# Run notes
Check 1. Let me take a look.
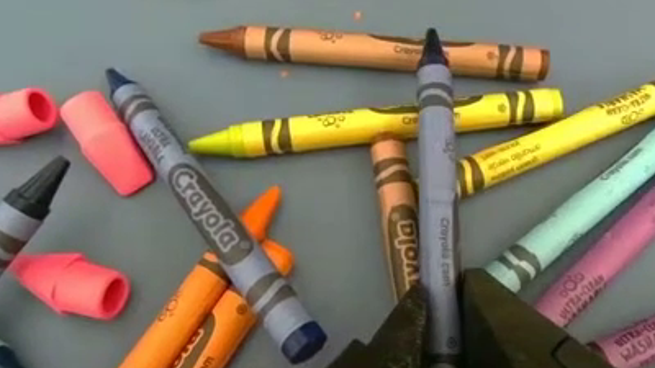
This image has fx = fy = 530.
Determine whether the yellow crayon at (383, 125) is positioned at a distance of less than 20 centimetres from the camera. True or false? True.
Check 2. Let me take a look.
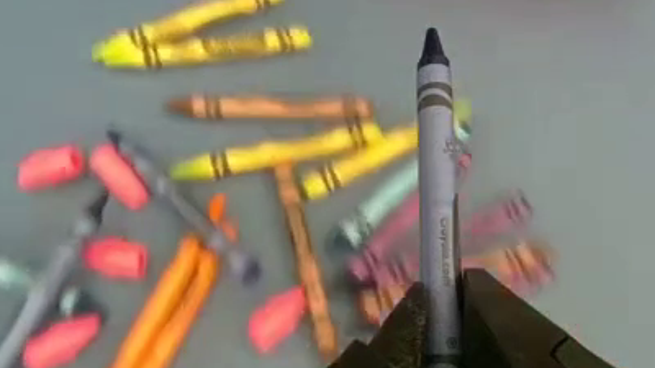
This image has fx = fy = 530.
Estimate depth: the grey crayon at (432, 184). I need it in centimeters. 10.6 centimetres.
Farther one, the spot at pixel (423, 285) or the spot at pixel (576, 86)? The spot at pixel (576, 86).
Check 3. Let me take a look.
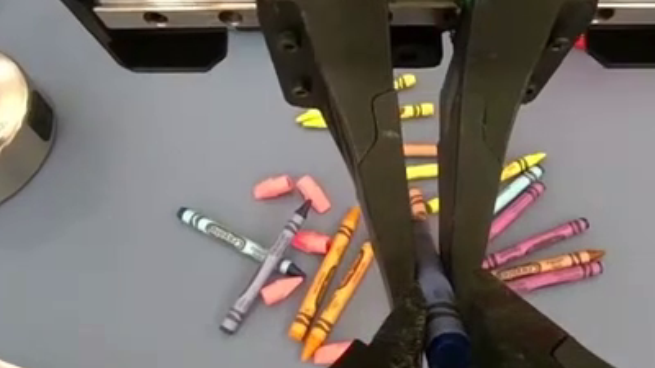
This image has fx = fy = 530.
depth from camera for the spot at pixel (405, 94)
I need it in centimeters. 39.2 centimetres.
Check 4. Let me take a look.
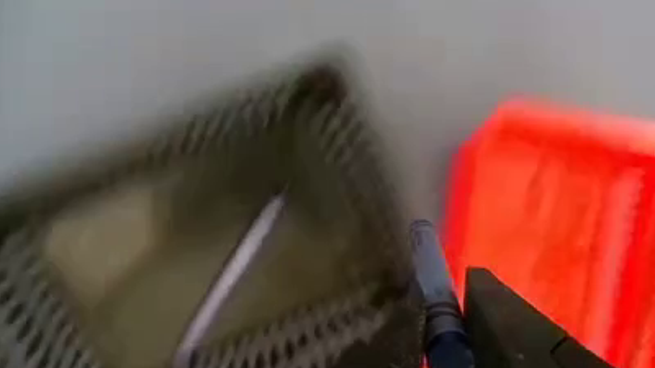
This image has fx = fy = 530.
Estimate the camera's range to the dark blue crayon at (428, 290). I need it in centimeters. 9.3 centimetres.
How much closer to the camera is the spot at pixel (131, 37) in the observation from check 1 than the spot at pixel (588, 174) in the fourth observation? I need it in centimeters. 11.5 centimetres.
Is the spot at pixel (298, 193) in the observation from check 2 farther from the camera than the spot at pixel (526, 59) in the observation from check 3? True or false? True.
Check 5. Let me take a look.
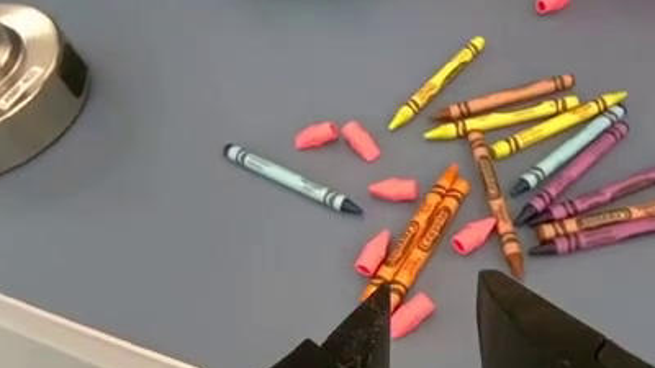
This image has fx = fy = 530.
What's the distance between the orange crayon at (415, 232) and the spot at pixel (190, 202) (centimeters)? 12.8 centimetres.
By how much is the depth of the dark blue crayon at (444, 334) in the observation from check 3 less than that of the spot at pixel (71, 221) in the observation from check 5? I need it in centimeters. 22.3 centimetres.
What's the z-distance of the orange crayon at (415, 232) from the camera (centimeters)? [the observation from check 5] 26.4 centimetres.
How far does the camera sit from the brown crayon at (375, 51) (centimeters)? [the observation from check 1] 13.8 centimetres.
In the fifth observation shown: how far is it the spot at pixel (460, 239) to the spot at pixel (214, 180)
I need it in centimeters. 14.3 centimetres.
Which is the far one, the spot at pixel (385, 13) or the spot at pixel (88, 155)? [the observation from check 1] The spot at pixel (385, 13).
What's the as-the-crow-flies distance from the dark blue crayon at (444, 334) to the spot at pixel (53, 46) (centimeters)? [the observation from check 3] 43.7 centimetres.
